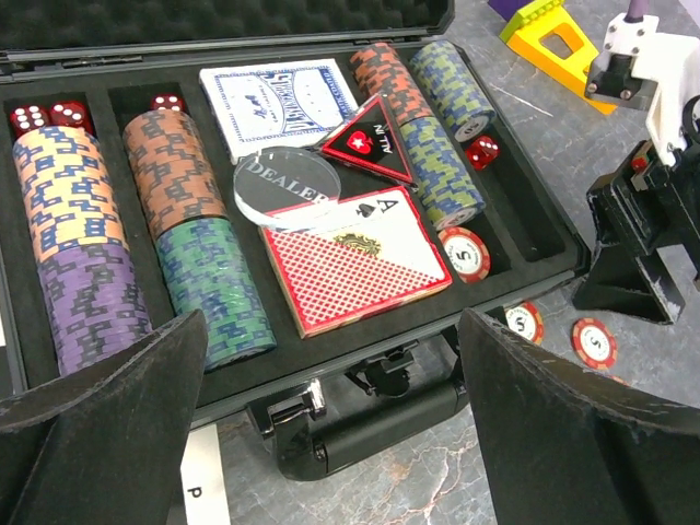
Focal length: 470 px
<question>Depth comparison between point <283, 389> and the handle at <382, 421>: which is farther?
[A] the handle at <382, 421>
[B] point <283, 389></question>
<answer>[A] the handle at <382, 421></answer>
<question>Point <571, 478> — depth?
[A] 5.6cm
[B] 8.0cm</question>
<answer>[B] 8.0cm</answer>
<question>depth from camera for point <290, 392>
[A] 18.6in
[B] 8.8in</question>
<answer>[B] 8.8in</answer>
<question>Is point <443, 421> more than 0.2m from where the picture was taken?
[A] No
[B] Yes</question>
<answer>[B] Yes</answer>
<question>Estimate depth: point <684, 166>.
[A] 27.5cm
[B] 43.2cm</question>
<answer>[A] 27.5cm</answer>
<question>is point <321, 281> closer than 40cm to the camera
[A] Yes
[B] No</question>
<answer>[A] Yes</answer>
